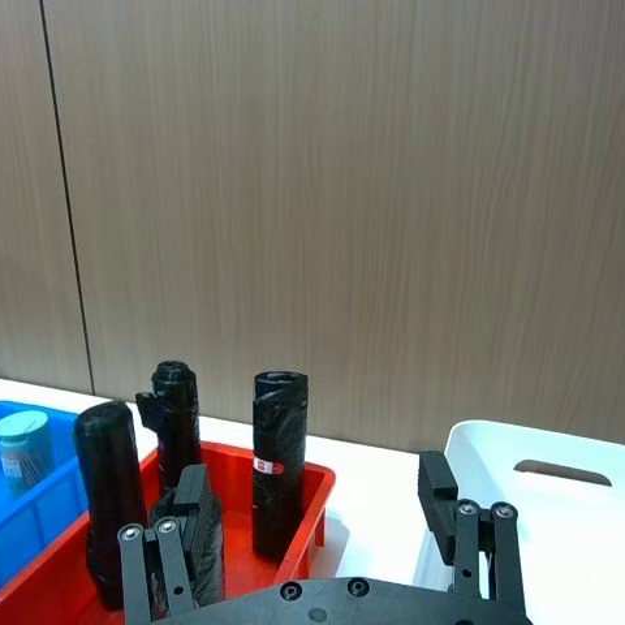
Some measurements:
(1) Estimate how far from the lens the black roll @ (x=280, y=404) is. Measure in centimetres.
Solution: Somewhere near 41.6 centimetres.
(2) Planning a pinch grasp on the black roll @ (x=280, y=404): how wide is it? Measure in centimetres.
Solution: Something like 4.1 centimetres.
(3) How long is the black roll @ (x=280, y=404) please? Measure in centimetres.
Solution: It's about 16.4 centimetres long.
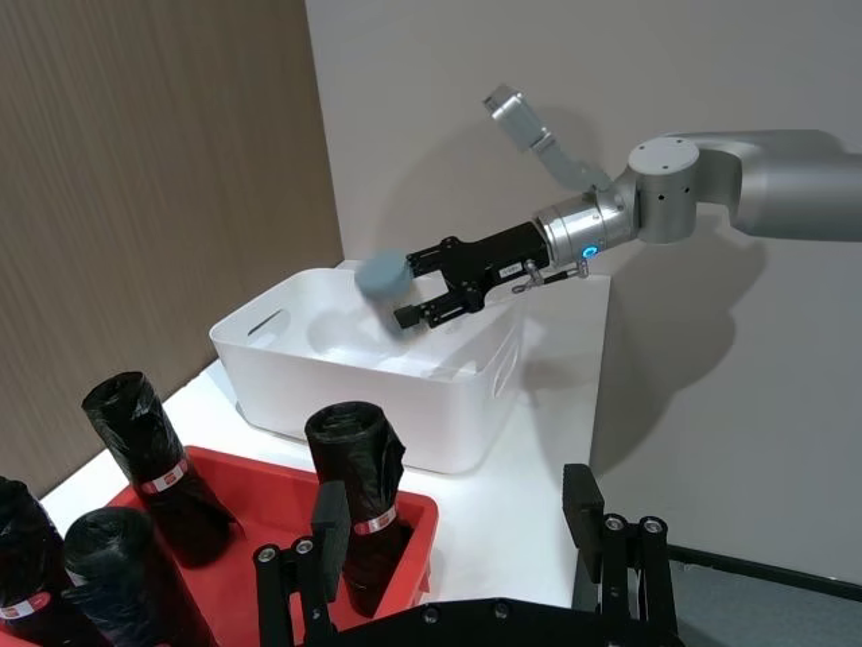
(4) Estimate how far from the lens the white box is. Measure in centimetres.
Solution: Somewhere near 68.3 centimetres.
